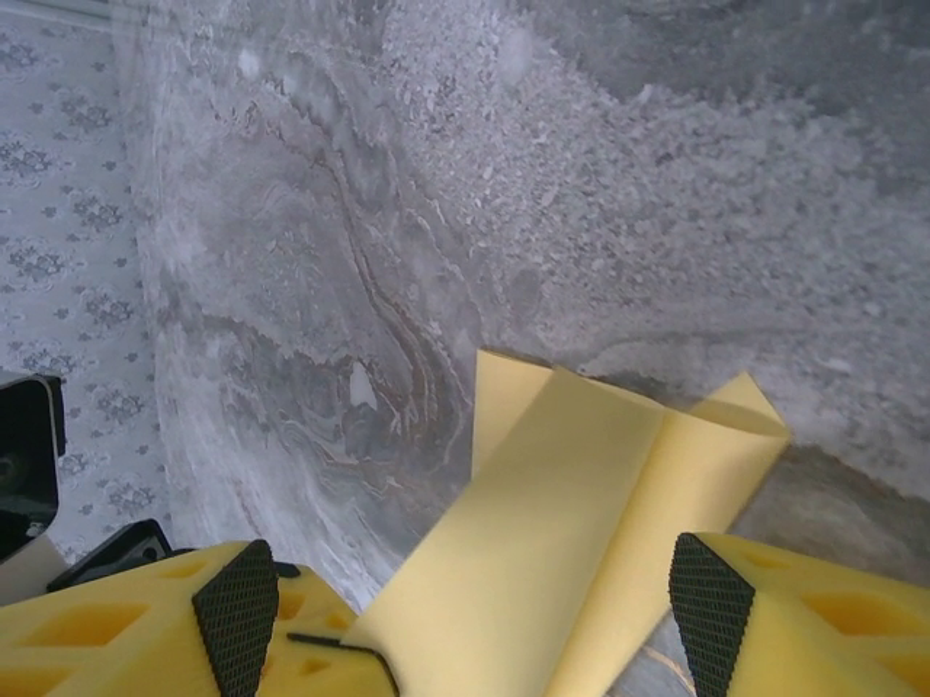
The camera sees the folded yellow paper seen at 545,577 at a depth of 4.7 in.
